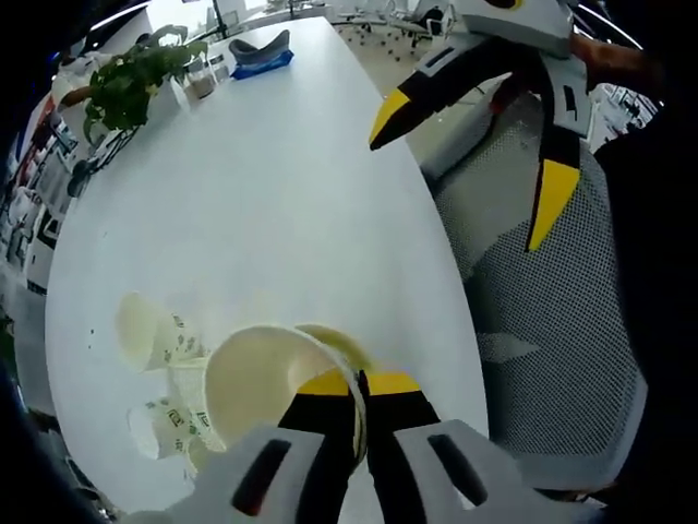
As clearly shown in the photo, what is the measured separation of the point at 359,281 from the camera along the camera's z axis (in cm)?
23.0

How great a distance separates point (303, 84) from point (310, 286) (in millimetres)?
437

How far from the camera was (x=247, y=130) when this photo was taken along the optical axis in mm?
323

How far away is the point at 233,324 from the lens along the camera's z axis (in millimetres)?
211

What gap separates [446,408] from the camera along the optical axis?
18.2 cm

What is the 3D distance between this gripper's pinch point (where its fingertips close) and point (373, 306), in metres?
0.099

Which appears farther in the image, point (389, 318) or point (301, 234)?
point (301, 234)

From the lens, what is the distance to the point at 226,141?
315 mm

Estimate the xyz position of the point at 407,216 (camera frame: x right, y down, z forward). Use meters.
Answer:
(0.060, -0.051, 0.257)

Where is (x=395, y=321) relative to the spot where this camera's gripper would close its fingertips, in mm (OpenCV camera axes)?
(41, 8, 91)

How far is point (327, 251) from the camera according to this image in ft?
0.790

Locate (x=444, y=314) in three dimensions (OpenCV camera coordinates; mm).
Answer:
(90, 55, 217)

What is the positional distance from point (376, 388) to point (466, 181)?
0.255m

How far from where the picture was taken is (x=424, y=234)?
249mm

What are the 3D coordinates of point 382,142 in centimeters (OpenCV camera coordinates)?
(1.9, -8.5, 14.9)

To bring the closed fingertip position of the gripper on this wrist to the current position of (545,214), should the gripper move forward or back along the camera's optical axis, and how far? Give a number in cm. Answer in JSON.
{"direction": "back", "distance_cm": 3.2}

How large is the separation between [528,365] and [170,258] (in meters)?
0.444

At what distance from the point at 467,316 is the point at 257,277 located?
22.4 cm

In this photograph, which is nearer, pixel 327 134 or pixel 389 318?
pixel 389 318

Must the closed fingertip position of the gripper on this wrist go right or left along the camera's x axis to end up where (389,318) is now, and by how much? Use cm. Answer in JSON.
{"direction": "right", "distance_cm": 3.6}

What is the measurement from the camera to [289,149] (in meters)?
0.299

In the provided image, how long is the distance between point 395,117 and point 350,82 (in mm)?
374

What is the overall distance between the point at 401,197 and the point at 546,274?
187 mm

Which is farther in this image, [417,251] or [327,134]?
[327,134]

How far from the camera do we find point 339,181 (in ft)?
0.901
